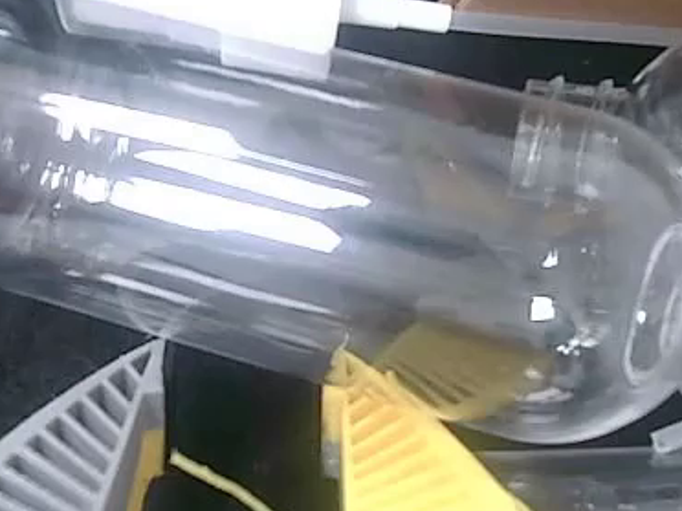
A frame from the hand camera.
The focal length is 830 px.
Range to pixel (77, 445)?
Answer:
10.5cm, roughly.
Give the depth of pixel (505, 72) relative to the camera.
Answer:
I'd estimate 15.3cm.
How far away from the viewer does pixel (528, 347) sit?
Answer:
Close to 11.3cm.
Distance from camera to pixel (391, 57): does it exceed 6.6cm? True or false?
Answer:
True.
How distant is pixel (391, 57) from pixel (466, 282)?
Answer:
Roughly 5.6cm in a straight line.
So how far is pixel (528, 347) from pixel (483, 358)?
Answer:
Roughly 0.6cm in a straight line.
